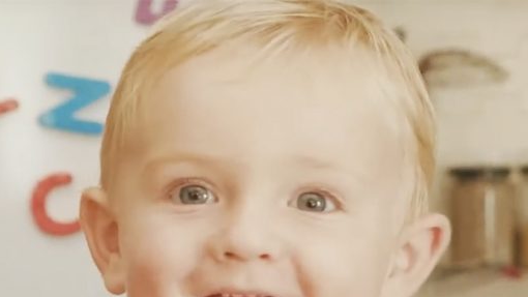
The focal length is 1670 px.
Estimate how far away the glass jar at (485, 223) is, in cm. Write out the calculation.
Edges: (479, 167), (479, 266)
True span ≈ 8.7 cm
Span in the image = 266 − 167 = 99 px
Distance from the camera = focal length × true span / span in the image = 1670 × 8.7 / 99 = 146.8 cm
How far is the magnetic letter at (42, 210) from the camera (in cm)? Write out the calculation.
Edges: (56, 173), (55, 236)
True span ≈ 4.5 cm
Span in the image = √((56 − 55)² + (236 − 173)²) = 63 px
Distance from the camera = focal length × true span / span in the image = 1670 × 4.5 / 63 = 119.3 cm
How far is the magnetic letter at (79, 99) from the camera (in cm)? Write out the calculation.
Edges: (44, 79), (110, 89)
True span ≈ 4.8 cm
Span in the image = √((110 − 44)² + (89 − 79)²) = 67 px
Distance from the camera = focal length × true span / span in the image = 1670 × 4.8 / 67 = 119.6 cm
